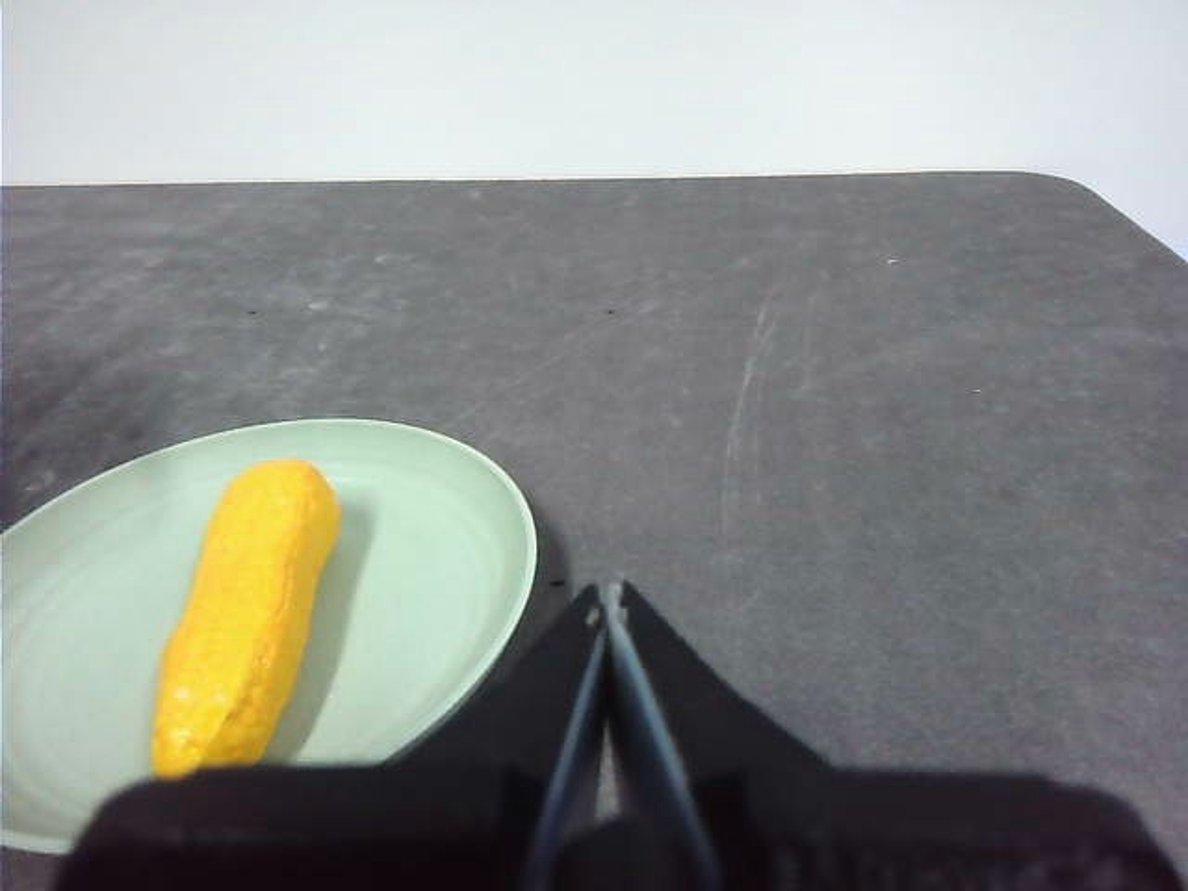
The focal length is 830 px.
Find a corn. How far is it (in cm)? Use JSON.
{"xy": [232, 650], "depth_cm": 24.1}
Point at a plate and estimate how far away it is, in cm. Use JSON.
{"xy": [427, 580], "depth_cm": 31.1}
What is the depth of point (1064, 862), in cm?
5.3
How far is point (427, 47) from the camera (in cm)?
70.4
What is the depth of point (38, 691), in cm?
27.1
